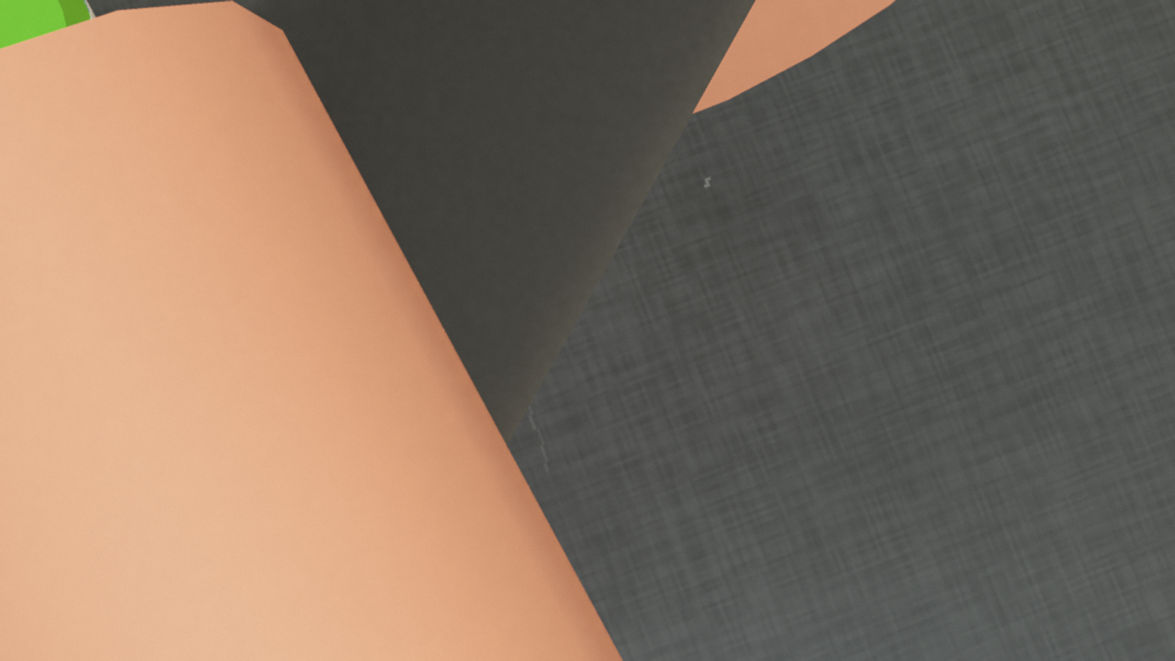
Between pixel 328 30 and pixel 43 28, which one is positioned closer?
pixel 328 30

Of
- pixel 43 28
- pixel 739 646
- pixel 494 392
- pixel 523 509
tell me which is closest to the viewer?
pixel 523 509

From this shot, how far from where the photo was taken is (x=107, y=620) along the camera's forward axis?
0.751 ft

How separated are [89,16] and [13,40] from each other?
0.046ft

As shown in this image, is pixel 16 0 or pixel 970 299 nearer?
pixel 16 0

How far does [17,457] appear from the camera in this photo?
0.759 feet

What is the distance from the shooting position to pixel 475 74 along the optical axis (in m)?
0.299

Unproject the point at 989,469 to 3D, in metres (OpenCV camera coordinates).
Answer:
(0.085, 0.029, 0.613)

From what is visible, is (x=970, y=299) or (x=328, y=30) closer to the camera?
(x=328, y=30)

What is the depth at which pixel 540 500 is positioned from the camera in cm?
61.1

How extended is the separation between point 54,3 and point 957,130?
0.695 feet

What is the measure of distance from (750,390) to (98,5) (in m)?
0.164

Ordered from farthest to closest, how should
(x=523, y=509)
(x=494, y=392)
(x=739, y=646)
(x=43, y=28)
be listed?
(x=739, y=646) > (x=43, y=28) > (x=494, y=392) > (x=523, y=509)

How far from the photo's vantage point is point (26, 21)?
1.652 ft

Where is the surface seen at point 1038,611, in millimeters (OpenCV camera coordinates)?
(94, 59, 608)

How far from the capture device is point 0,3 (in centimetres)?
50.4

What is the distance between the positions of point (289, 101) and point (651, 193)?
0.370m

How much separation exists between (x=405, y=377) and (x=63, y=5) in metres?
0.275

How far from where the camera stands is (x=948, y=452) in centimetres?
61.4

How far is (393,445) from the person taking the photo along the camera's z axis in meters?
0.242

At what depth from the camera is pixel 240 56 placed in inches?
9.99

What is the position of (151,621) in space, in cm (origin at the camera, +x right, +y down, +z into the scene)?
(-3.4, 2.3, 22.9)
